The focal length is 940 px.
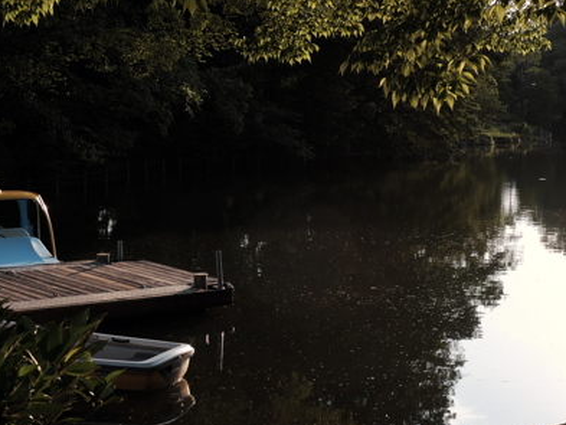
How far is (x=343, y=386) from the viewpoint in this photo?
1392 cm

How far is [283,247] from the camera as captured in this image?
27.1 meters

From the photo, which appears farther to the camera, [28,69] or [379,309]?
[28,69]

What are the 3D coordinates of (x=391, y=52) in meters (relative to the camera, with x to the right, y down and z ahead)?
(0.96, -1.41, 8.40)

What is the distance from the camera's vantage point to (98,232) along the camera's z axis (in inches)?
1199

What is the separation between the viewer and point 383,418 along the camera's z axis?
12.5m

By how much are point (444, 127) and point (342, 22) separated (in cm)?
5009

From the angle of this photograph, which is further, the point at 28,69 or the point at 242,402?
the point at 28,69

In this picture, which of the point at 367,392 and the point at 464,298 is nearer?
the point at 367,392

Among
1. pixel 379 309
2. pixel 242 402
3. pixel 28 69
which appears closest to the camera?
pixel 242 402

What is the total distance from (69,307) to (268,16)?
24.0ft

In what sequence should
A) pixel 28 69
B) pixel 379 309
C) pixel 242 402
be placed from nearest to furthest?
pixel 242 402
pixel 379 309
pixel 28 69

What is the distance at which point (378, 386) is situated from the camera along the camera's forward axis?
13908 mm

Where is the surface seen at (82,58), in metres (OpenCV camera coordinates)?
(-6.44, -4.95, 31.35)

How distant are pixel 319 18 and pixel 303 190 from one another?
107 feet

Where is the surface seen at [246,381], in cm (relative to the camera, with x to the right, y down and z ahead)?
(-54, 258, 1432)

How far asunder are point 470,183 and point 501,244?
773 inches

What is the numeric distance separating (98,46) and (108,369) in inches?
785

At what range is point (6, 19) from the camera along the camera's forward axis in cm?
979

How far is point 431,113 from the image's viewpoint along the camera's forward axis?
58511mm

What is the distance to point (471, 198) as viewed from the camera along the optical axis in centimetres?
4011

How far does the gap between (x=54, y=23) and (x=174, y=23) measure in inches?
147

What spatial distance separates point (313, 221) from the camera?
32755 mm
